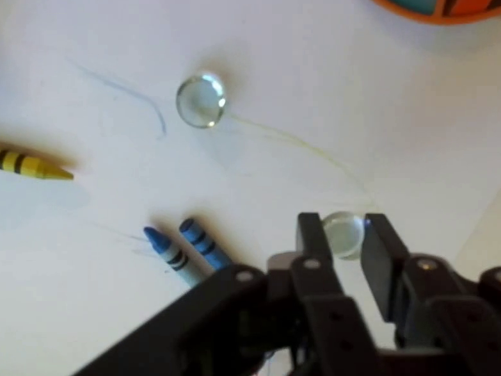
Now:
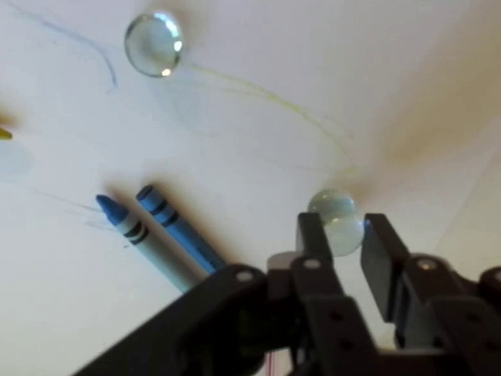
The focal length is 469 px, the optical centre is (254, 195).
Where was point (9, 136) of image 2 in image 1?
[71, 176]
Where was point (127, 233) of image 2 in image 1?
[170, 260]
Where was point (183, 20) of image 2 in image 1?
[226, 80]
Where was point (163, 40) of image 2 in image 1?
[209, 98]
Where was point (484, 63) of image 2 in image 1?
[488, 114]
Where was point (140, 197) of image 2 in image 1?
[182, 229]
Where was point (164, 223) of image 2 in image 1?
[203, 252]
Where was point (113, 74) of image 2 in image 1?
[163, 124]
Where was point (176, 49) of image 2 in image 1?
[220, 105]
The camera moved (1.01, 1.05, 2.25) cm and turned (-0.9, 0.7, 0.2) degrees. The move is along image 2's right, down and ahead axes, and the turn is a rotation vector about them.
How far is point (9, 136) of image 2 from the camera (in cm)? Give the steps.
Match in image 1: (71, 176)
Lens distortion: small
With the camera's turn undone = (71, 176) rotated by (0.9, -0.7, -0.2) degrees = (64, 169)
Parallax in x = 64 − 9 = 55 px
Pixels from centre = 64 − 254 = -190 px
Depth = (focal length × move right − pixels from centre × move ahead) / parallax = (469 × 1.01 − (-190) × 2.25) / 55 = (473.69 − (-427.5)) / 55 = 901.19 / 55 = 16.4 cm
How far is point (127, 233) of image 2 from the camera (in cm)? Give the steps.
Match in image 1: (170, 260)
Lens distortion: small
With the camera's turn undone = (170, 260) rotated by (0.9, -0.7, -0.2) degrees = (164, 253)
Parallax in x = 164 − 127 = 37 px
Pixels from centre = 164 − 254 = -90 px
Depth = (focal length × move right − pixels from centre × move ahead) / parallax = (469 × 1.01 − (-90) × 2.25) / 37 = (473.69 − (-202.5)) / 37 = 676.19 / 37 = 18.3 cm
